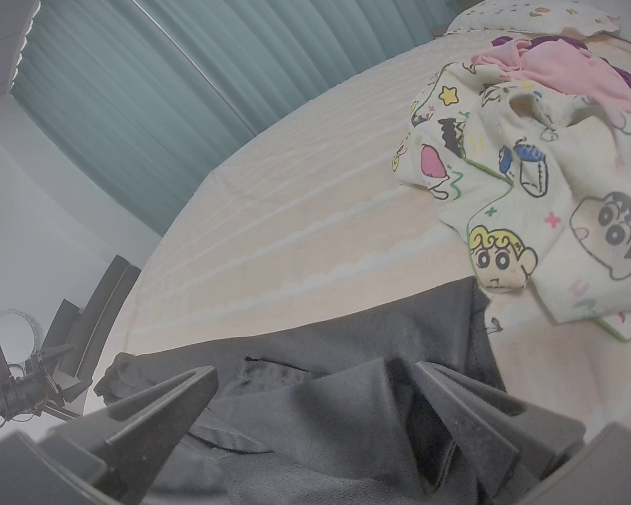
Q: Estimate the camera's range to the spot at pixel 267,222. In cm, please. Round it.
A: Estimated at 33 cm.
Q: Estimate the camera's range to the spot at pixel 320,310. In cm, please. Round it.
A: Estimated at 18 cm.
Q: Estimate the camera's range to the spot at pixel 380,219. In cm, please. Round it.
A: Estimated at 20 cm.
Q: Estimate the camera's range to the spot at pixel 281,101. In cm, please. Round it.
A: Estimated at 123 cm.
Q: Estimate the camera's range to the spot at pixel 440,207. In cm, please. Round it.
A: Estimated at 15 cm.
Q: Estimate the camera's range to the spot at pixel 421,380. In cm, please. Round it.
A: Estimated at 8 cm.
